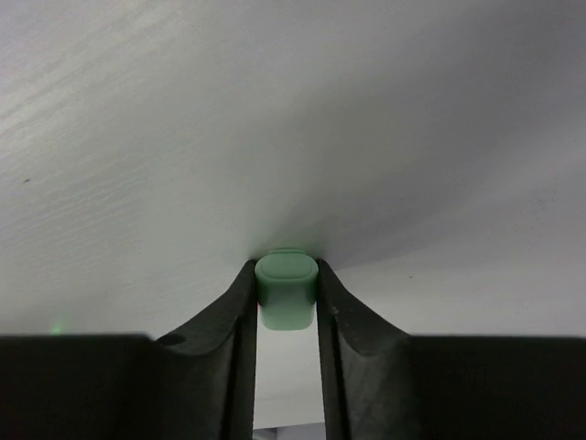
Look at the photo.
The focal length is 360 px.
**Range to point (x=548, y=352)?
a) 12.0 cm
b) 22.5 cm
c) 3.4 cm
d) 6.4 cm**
c) 3.4 cm

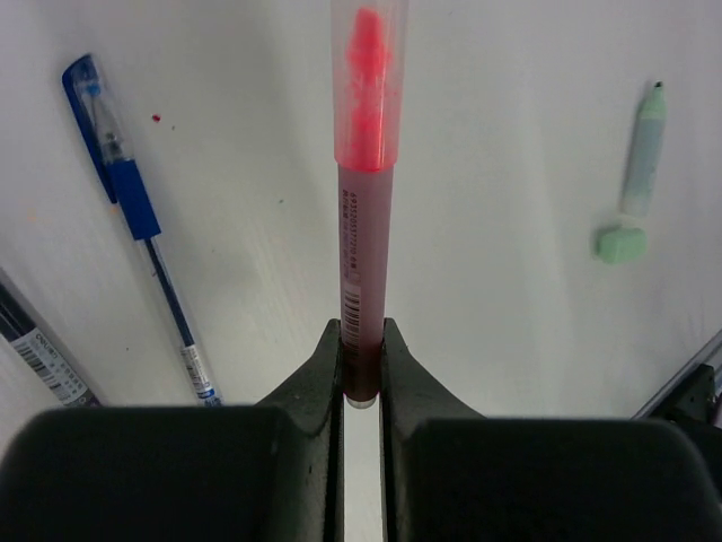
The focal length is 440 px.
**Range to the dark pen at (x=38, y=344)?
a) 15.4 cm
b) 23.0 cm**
a) 15.4 cm

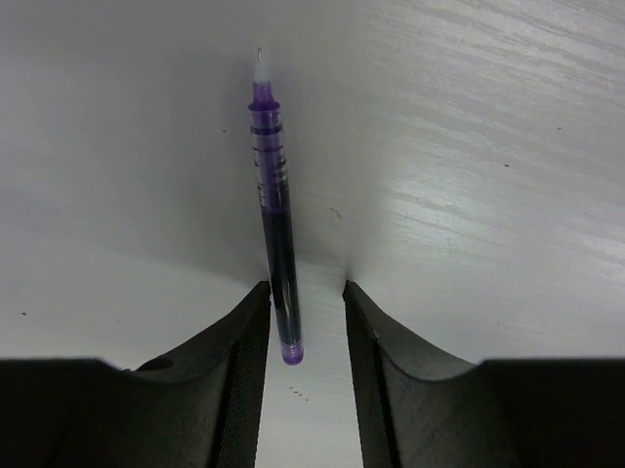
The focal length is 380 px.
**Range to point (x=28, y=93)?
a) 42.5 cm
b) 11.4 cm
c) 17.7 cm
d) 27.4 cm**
b) 11.4 cm

